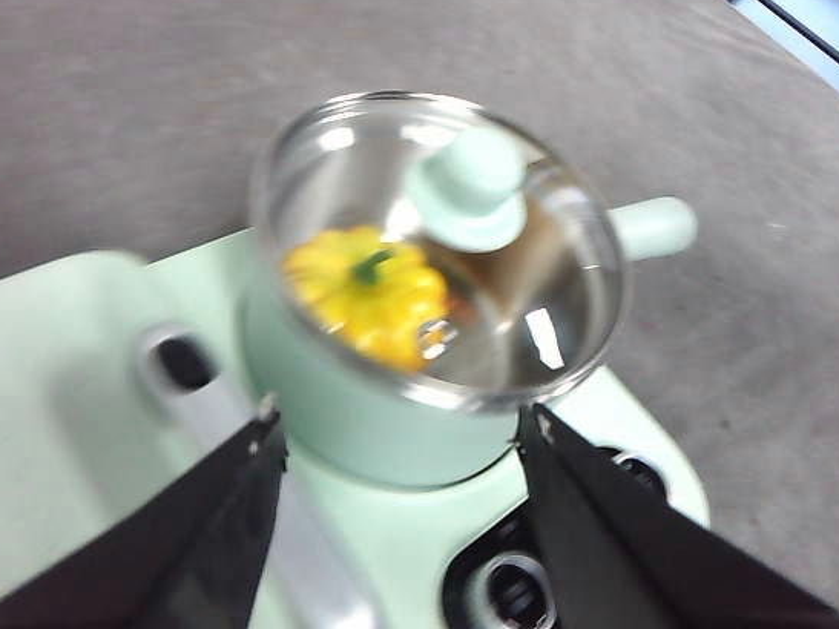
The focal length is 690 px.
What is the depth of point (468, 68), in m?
0.602
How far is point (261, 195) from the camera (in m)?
0.269
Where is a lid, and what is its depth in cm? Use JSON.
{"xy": [479, 299], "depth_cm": 37.2}
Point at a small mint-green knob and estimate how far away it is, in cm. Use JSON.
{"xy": [465, 191], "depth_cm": 25.1}
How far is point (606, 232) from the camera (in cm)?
30.9
